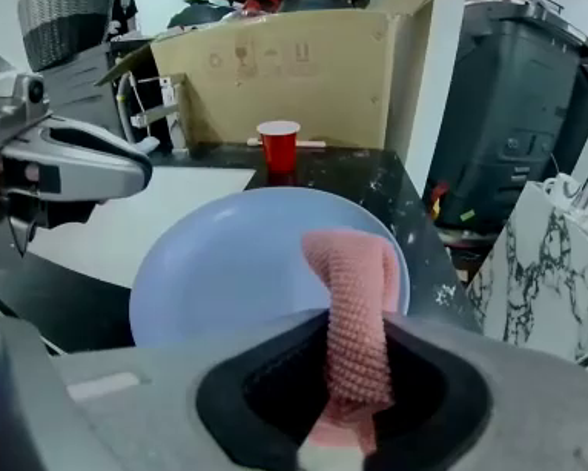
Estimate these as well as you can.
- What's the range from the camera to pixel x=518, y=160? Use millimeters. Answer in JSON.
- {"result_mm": 607}
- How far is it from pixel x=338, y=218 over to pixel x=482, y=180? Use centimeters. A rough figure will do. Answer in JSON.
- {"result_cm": 81}
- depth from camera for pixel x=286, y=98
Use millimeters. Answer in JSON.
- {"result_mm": 435}
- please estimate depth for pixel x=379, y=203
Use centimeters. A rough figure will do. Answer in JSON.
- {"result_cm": 33}
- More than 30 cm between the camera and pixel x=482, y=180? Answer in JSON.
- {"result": true}
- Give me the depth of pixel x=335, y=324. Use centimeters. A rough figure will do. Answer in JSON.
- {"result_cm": 9}
